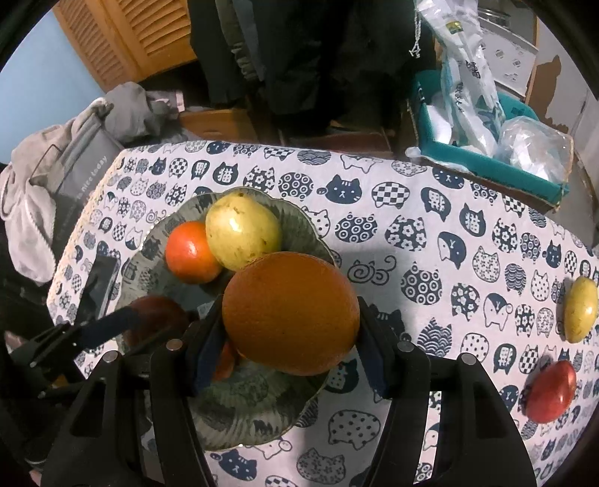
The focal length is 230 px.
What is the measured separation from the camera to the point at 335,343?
0.084 meters

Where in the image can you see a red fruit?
(550, 391)

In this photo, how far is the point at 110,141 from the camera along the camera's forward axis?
0.401 meters

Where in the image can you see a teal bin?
[487,161]

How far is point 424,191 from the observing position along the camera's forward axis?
0.664 ft

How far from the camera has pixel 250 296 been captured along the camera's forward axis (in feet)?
0.294

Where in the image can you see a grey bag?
[75, 175]

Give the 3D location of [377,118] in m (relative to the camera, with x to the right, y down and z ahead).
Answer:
(0.234, -0.331, 0.520)

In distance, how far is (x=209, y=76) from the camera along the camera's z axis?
42.3 cm

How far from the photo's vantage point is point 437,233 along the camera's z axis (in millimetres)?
189

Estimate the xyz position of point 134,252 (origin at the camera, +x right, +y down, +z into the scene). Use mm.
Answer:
(-236, 16, 295)

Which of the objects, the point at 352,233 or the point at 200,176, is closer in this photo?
the point at 352,233

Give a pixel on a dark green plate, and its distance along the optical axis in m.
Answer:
(246, 413), 0.172 m

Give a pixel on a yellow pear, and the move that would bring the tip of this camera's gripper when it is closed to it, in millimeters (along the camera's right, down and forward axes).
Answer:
(243, 230), offset (-36, -45, 45)

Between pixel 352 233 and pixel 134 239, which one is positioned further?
pixel 134 239

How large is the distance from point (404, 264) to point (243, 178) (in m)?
0.211

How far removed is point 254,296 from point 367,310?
51mm

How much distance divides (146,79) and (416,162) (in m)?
0.912

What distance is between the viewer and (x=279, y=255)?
9.9 centimetres

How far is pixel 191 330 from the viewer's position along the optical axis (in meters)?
0.085

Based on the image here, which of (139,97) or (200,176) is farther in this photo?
(139,97)

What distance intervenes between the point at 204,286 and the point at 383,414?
22.1 centimetres

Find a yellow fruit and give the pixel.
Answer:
(580,309)
